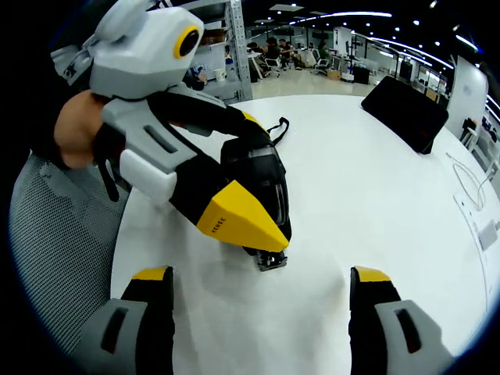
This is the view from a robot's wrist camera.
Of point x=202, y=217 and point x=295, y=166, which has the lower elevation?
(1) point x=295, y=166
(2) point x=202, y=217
1

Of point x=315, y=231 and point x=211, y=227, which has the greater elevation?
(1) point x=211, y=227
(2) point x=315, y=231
1

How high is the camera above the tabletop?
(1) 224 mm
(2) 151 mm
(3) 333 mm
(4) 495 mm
2

